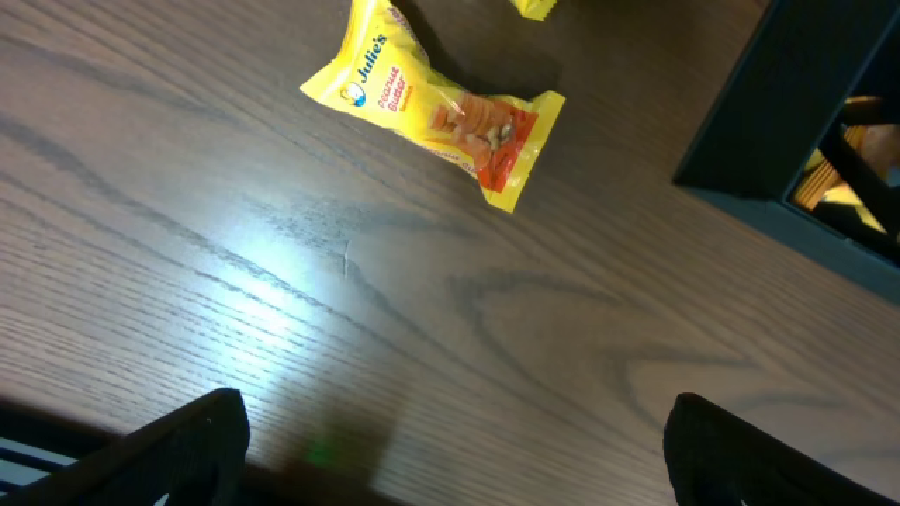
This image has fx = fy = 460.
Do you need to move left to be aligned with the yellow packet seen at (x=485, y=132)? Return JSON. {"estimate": false}
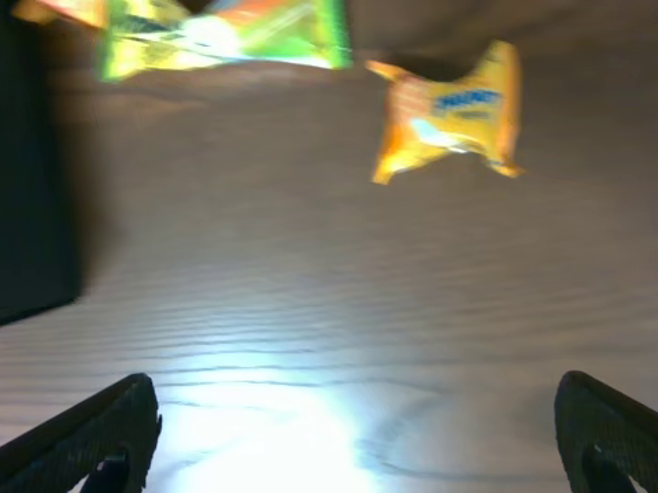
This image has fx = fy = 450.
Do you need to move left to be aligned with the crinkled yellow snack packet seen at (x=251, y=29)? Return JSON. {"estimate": true}
